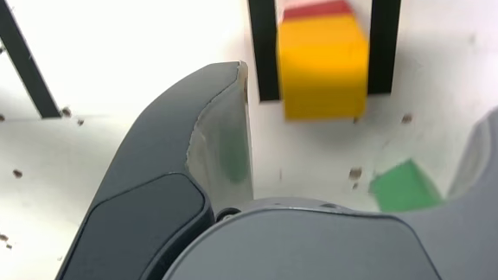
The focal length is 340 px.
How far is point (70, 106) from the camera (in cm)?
28.1
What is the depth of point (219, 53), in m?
0.24
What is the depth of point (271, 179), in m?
0.30
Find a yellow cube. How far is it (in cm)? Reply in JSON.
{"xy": [322, 50], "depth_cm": 15.6}
